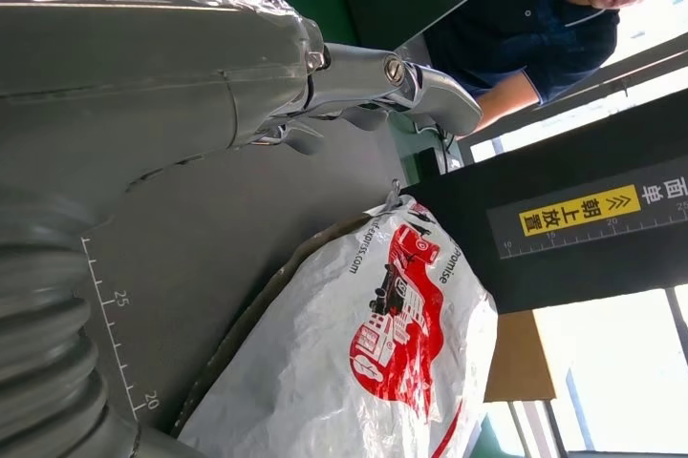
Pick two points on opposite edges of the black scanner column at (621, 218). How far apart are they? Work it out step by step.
True size ≈ 13.8 cm
Opposite edges: (588, 125), (646, 288)
Apparent size = √((646 − 588)² + (288 − 125)²) = 173 px
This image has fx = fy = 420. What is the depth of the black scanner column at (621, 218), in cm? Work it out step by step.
Depth = focal length × true size ÷ apparent size = 420 × 13.8 ÷ 173 = 33.5 cm
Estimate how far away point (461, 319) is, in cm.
28.7
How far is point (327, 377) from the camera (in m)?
0.19
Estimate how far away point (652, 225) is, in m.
0.32
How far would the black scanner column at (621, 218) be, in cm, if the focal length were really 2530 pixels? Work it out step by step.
Depth = focal length × true size ÷ apparent size = 2530 × 13.8 ÷ 173 = 201.8 cm
